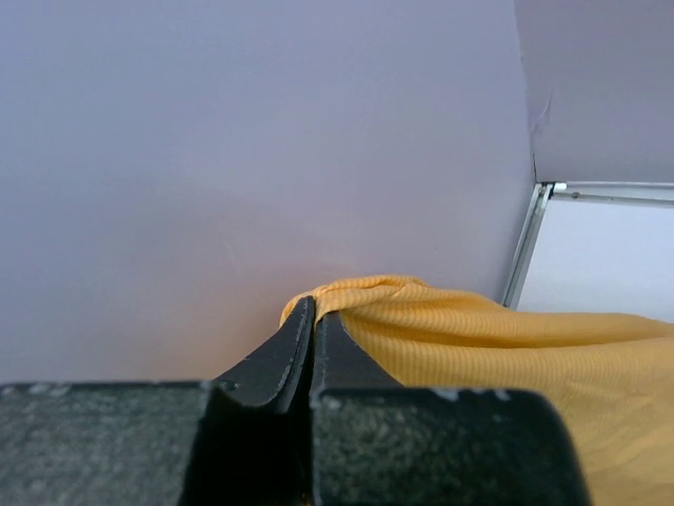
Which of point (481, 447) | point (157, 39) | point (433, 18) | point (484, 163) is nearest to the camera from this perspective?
point (481, 447)

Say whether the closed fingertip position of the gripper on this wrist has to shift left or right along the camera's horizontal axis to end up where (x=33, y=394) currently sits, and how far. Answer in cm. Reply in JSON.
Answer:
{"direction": "left", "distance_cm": 1.9}

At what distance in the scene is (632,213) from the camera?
0.608 m

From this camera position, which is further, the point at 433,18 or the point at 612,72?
the point at 612,72

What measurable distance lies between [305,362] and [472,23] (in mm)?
422

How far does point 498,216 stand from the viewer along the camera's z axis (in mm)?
565

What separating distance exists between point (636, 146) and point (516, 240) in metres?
0.205

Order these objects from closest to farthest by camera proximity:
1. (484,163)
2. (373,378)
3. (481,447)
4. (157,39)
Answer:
1. (481,447)
2. (373,378)
3. (157,39)
4. (484,163)

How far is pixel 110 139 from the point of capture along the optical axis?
18.9 cm

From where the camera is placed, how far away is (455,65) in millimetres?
380

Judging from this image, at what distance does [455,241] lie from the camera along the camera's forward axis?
17.78 inches

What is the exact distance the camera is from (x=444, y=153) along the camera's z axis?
15.42 inches

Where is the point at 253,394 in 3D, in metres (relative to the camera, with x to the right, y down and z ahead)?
(-0.013, 0.022, 0.066)

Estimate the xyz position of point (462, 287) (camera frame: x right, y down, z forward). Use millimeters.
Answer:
(155, 35, 498)

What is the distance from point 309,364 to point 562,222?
67.2cm

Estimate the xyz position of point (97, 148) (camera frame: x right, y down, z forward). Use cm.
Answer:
(-10.9, -5.0, 18.7)

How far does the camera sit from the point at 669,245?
1.844ft

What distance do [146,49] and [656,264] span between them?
25.64 inches

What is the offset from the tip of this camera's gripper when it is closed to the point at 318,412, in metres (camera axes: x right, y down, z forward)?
(0.004, -0.005, -0.118)

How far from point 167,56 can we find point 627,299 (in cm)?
61.1

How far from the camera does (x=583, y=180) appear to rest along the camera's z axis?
26.20 inches

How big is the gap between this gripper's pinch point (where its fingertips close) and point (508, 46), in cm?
48.3

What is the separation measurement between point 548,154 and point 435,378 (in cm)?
60.0

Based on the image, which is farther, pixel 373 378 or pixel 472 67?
pixel 472 67

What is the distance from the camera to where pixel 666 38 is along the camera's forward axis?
1.472ft

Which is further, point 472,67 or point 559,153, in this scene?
point 559,153

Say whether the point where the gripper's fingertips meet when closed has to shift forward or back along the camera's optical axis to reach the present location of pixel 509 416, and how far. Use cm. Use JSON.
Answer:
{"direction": "back", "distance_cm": 11.9}
